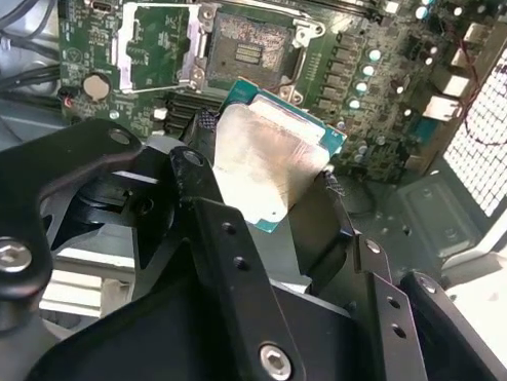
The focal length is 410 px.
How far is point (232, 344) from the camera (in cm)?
6.2
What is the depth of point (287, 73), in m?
0.316
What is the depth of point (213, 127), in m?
0.137
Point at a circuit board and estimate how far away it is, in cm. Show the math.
Pixel: (342, 28)
Endpoints: (62, 61), (451, 61)
Size in the image = 451 - 62 = 389 px
True size ≈ 29.6 cm
Depth = focal length × true size / size in the image = 410 × 29.6 / 389 = 31.2 cm
